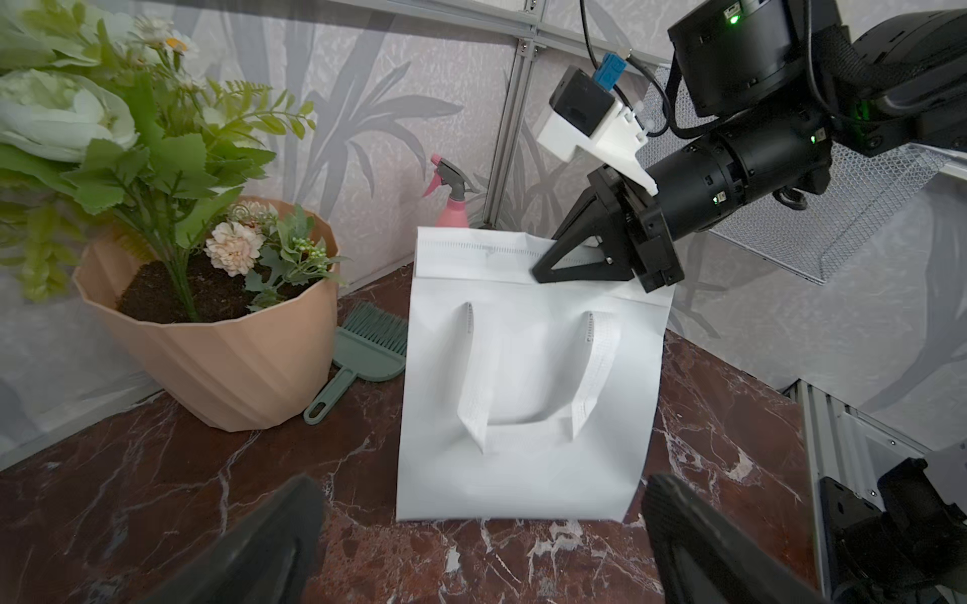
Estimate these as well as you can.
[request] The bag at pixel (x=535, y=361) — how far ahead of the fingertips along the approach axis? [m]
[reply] 0.181 meters more.
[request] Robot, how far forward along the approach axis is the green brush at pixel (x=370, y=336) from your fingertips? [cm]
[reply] Still 36.5 centimeters.
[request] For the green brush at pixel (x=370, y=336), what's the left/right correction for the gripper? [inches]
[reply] 6.5 inches to the left, approximately.
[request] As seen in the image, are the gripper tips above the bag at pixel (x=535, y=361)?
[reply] No.
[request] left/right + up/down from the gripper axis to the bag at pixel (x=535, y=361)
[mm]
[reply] Move 47 millimeters to the right and 91 millimeters down.
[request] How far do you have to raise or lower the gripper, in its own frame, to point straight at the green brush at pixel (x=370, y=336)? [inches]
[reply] Move 7.2 inches down.
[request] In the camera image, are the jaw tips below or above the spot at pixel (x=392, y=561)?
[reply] The jaw tips appear above the spot at pixel (x=392, y=561) in the camera image.
